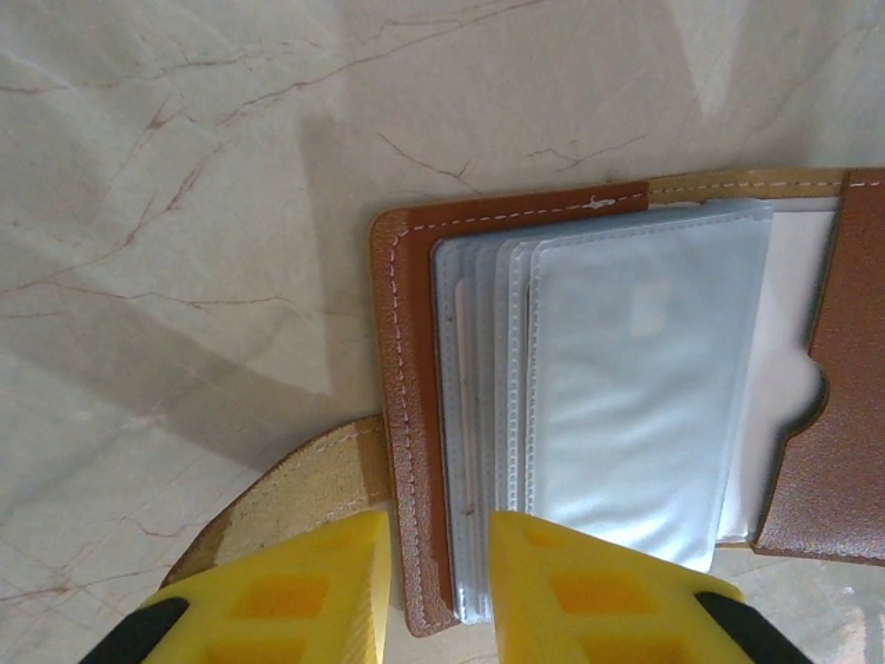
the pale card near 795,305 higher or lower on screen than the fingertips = higher
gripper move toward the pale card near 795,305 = 8.1 centimeters to the right / 2.5 centimeters up / 4.4 centimeters forward
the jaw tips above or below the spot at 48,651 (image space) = above
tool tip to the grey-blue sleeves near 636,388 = 5.0 centimeters
